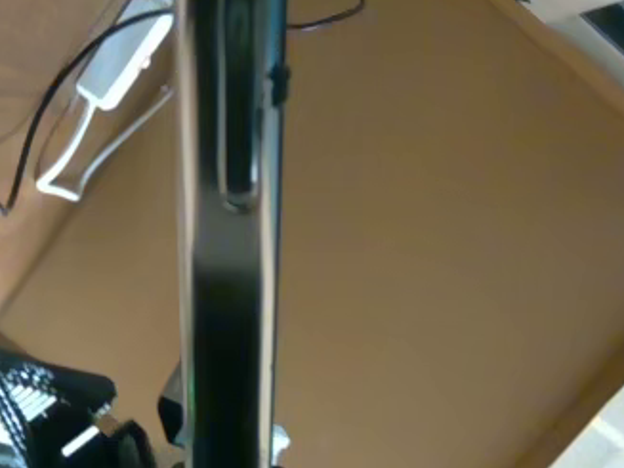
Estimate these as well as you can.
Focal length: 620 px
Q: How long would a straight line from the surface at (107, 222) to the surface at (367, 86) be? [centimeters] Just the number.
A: 40.5
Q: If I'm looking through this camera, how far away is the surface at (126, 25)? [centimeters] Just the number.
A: 44.1
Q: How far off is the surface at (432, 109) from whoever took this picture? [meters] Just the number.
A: 0.885
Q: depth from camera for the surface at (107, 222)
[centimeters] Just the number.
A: 85.9
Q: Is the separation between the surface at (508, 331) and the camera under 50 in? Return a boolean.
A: true
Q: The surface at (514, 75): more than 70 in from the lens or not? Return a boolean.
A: false
